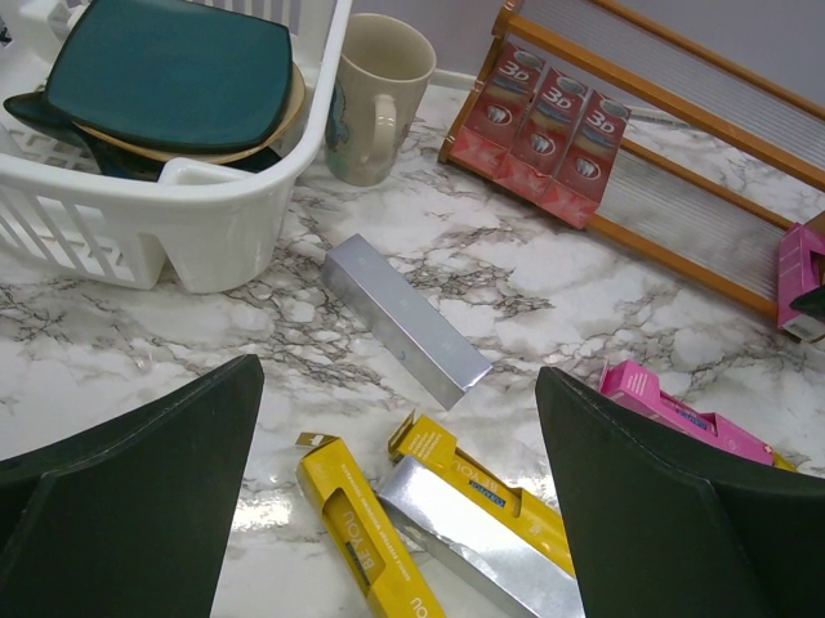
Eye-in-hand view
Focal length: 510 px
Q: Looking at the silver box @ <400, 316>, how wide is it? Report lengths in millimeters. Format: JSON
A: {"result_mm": 54}
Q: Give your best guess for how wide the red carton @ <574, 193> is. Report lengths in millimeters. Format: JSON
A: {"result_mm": 51}
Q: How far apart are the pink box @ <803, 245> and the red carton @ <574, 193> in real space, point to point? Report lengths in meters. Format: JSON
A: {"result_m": 0.314}
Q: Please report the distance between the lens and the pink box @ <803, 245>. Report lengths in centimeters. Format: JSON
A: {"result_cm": 60.1}
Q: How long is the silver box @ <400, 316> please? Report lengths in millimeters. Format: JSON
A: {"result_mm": 166}
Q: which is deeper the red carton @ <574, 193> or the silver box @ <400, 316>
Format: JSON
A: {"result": "red carton"}
